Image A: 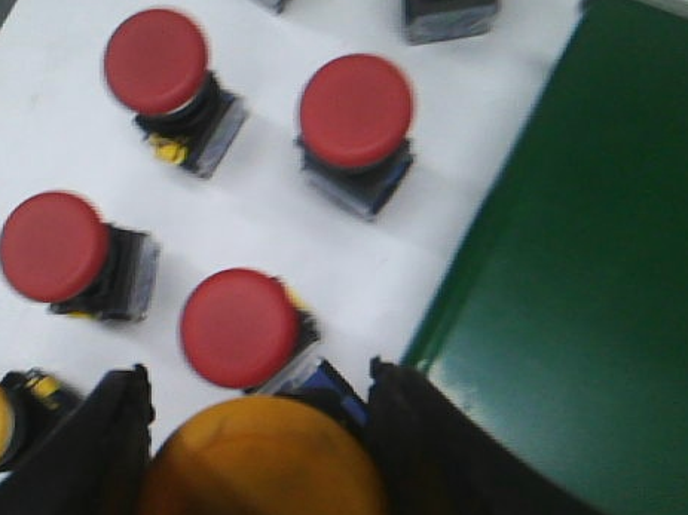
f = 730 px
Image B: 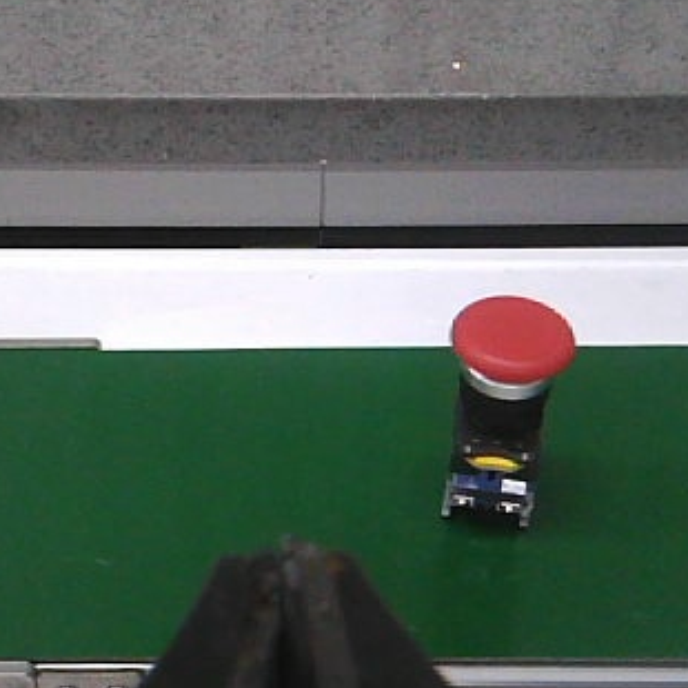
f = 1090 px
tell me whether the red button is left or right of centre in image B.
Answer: Right.
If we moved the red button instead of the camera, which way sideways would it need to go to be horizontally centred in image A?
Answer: Right.
